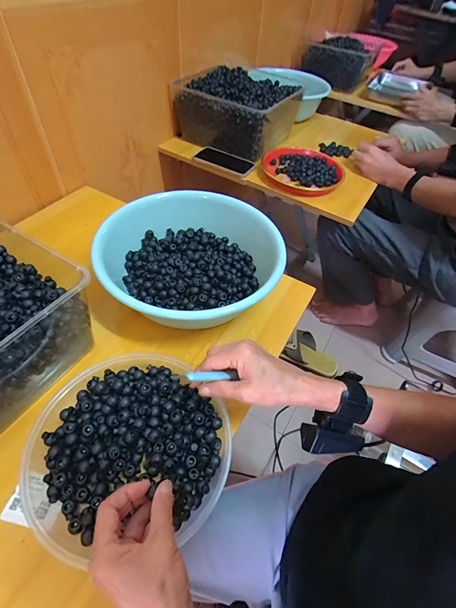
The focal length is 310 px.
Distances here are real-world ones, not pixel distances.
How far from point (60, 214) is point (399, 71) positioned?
1.38m

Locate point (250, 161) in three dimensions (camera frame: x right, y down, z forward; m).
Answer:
(0.061, -0.390, 0.857)

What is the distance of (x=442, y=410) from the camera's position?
33.6cm

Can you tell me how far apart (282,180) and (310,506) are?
728 mm

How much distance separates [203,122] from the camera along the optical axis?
0.85 meters

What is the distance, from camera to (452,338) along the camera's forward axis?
1.08m

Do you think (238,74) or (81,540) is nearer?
(81,540)

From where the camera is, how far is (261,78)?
0.92 metres

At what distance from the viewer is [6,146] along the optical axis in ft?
1.89

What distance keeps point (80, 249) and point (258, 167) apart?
0.48m

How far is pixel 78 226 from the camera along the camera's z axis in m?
0.69

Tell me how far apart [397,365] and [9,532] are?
1092mm

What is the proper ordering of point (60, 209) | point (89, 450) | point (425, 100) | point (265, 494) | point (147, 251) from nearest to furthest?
point (89, 450), point (265, 494), point (147, 251), point (60, 209), point (425, 100)

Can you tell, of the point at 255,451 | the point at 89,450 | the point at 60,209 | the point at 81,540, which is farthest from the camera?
the point at 255,451

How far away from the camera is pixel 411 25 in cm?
130.8

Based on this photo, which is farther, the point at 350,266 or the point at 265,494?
the point at 350,266

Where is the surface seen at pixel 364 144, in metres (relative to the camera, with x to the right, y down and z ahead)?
(0.352, -0.411, 0.811)

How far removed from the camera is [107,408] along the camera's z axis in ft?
1.28

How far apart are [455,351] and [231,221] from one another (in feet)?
3.23

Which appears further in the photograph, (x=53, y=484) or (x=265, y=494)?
(x=265, y=494)

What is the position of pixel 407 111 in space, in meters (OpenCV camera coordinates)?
(0.640, -0.687, 1.119)

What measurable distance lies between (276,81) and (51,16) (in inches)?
22.79

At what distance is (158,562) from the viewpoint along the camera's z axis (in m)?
0.24
